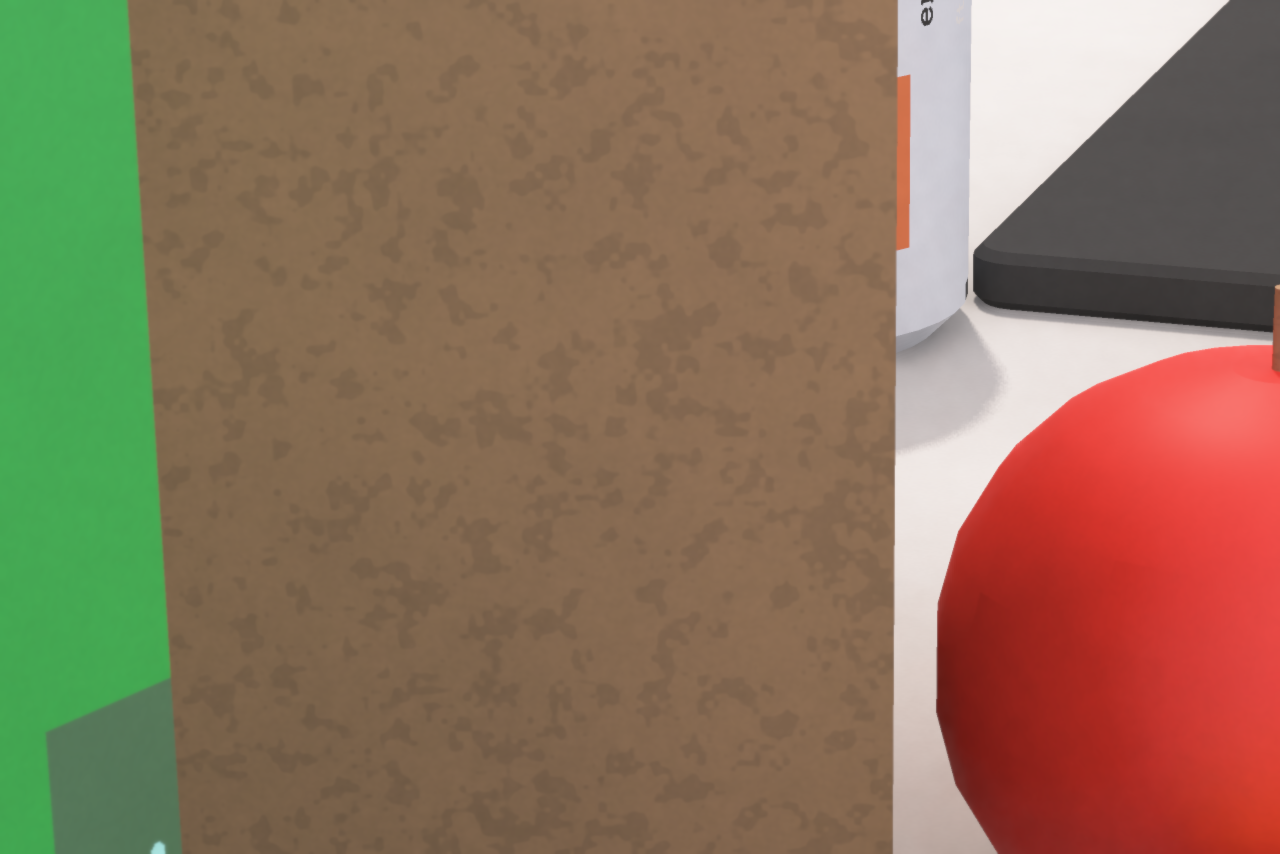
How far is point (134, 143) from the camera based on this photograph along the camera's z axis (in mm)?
279

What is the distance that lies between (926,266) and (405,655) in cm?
33.2

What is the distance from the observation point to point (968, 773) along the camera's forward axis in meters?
0.424

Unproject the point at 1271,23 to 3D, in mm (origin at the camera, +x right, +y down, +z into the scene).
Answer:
(164, -105, 912)

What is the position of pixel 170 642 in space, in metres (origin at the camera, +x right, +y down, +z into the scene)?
(-0.048, 0.022, 0.360)

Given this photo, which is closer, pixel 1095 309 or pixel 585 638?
pixel 585 638

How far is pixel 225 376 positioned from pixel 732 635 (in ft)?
0.190

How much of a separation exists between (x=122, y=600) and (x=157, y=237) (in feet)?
0.220

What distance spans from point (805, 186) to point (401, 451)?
49 millimetres

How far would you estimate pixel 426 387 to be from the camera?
350 millimetres

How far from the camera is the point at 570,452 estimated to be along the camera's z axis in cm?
35.2

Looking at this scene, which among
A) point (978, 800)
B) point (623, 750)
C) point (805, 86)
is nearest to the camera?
point (805, 86)

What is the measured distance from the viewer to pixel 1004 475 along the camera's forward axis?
1.405 feet

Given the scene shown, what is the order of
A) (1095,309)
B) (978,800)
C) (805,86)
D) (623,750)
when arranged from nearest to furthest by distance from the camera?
(805,86) < (623,750) < (978,800) < (1095,309)

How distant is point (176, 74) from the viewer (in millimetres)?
341

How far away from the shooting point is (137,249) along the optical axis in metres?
0.282

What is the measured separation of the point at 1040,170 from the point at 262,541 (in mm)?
487

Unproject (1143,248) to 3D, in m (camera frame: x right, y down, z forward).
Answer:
(0.102, -0.036, 0.710)

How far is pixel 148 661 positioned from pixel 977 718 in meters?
0.151

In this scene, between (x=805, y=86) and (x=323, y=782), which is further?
(x=323, y=782)

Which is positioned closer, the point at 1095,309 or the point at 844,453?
the point at 844,453

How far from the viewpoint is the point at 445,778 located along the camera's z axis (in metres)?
0.364

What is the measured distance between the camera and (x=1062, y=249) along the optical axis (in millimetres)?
710
